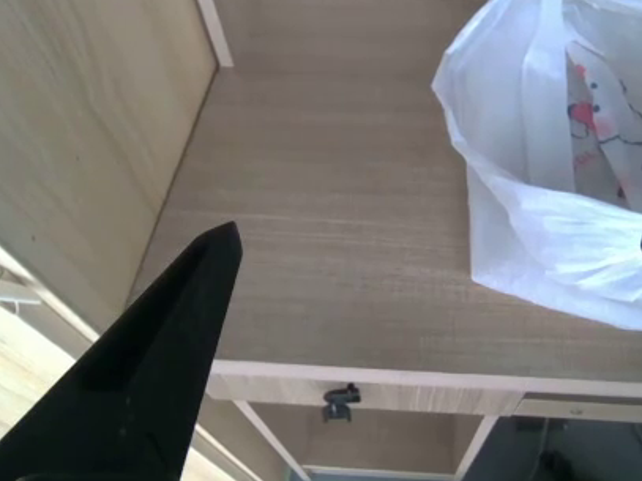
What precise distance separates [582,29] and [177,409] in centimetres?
50.5

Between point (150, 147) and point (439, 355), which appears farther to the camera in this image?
point (150, 147)

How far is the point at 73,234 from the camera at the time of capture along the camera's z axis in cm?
34.7

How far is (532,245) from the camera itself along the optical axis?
1.076ft

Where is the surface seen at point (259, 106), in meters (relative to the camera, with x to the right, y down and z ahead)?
(-0.057, -0.126, 0.518)

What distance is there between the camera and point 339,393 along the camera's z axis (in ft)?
1.298

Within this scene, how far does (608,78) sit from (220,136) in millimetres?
362

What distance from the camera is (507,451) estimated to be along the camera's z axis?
0.925 meters

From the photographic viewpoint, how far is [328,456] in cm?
86.4

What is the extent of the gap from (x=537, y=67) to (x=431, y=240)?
0.197 meters

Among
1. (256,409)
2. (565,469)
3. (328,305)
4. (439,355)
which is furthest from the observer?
(565,469)

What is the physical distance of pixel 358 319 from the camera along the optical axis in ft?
1.231

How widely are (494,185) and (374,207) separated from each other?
11.7cm

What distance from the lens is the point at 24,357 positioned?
371 mm

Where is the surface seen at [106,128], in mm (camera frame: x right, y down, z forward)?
(-142, -74, 378)

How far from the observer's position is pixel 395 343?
36.2 cm

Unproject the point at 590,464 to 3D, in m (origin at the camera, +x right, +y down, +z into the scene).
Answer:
(0.487, 0.407, 0.890)

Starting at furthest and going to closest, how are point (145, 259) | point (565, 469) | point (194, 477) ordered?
point (565, 469) → point (194, 477) → point (145, 259)

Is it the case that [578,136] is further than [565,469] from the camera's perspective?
No

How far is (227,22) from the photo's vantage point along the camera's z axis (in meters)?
0.535

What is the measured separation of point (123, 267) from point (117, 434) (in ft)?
1.128

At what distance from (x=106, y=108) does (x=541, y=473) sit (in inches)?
35.47

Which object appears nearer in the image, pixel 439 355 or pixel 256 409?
pixel 439 355
